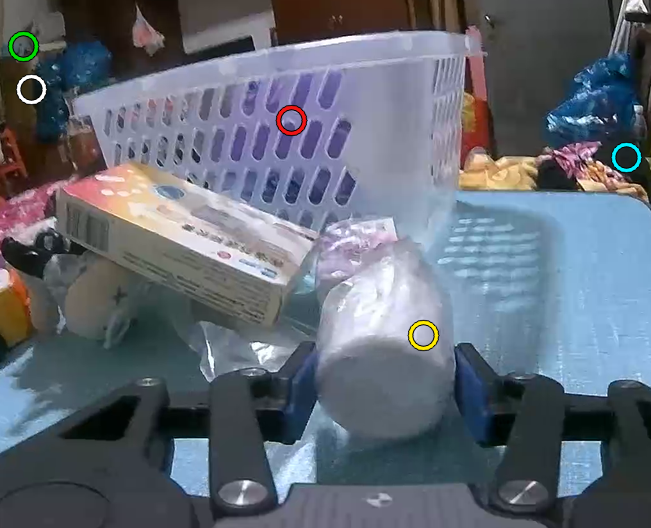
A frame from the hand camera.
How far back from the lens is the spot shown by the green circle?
283.8 centimetres
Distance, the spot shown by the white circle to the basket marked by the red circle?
359.9 centimetres
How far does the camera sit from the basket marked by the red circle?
24.7 centimetres
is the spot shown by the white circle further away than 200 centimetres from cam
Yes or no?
yes
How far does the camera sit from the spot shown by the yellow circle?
12.6 centimetres
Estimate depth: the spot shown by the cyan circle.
98.9 centimetres
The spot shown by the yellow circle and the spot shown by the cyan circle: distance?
115.2 centimetres
